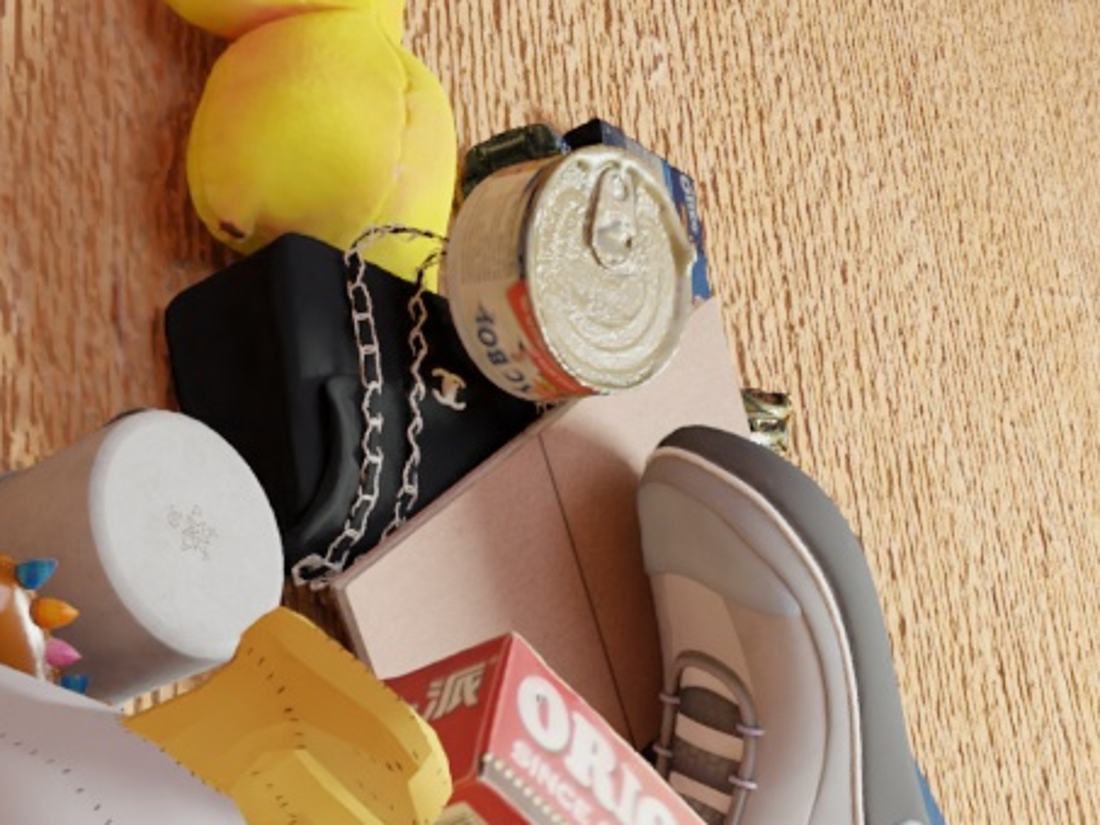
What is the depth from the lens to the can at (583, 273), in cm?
77.3
